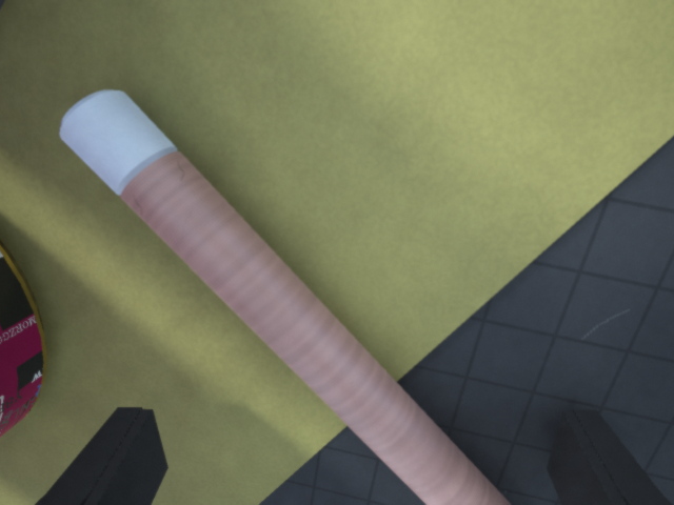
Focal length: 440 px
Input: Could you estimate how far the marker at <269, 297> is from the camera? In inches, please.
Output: Approximately 2.9 inches.
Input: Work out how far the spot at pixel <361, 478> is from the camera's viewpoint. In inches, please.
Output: Approximately 4.0 inches.
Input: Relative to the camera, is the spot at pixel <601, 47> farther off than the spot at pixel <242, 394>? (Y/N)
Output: N.
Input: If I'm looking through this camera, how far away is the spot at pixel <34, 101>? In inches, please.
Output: The depth is 3.3 inches.
